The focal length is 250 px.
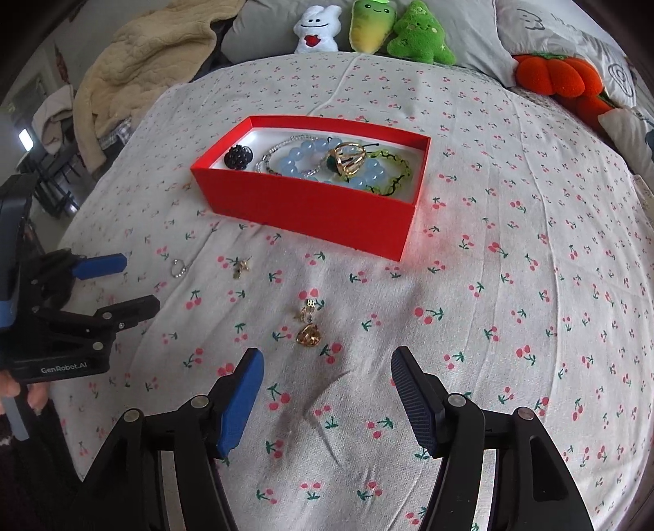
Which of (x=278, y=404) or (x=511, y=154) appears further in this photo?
(x=511, y=154)

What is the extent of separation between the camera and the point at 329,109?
0.906 feet

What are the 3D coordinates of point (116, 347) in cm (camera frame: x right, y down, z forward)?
(-18.0, 5.1, 15.3)

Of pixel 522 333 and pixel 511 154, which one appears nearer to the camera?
pixel 522 333

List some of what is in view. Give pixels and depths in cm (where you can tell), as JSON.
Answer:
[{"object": "stud", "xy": [240, 266], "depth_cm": 18.7}, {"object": "box", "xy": [310, 213], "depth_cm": 16.7}, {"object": "yellow-green beaded bracelet", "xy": [391, 171]}]

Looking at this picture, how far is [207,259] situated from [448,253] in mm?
191

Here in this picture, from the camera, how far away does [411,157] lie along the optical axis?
17.3 centimetres

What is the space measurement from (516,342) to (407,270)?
0.095m

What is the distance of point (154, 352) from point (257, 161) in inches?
6.98

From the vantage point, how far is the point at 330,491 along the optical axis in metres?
0.102

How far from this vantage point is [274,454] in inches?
4.53

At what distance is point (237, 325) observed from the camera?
0.164m

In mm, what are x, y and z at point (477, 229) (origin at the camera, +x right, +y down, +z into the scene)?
(125, -48, 181)

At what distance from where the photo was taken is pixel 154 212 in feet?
0.737

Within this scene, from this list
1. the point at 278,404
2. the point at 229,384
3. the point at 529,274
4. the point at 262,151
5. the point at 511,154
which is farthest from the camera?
the point at 511,154

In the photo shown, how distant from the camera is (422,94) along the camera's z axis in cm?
27.2

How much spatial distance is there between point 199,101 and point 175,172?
30.1 cm

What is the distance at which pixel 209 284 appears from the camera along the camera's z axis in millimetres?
180
